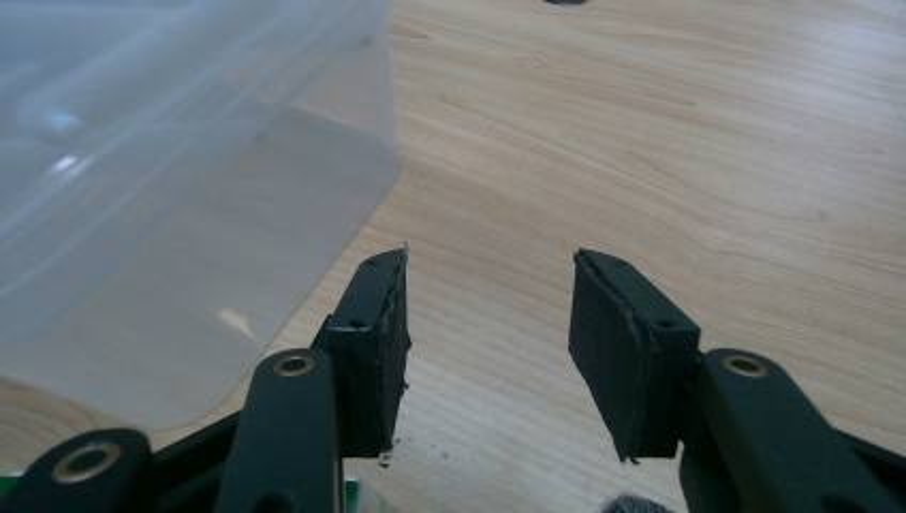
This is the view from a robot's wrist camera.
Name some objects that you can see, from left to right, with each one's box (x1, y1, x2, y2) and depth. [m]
- clear plastic container: [0, 0, 397, 428], 0.118 m
- black object: [0, 250, 410, 513], 0.073 m
- black object: [571, 250, 906, 513], 0.066 m

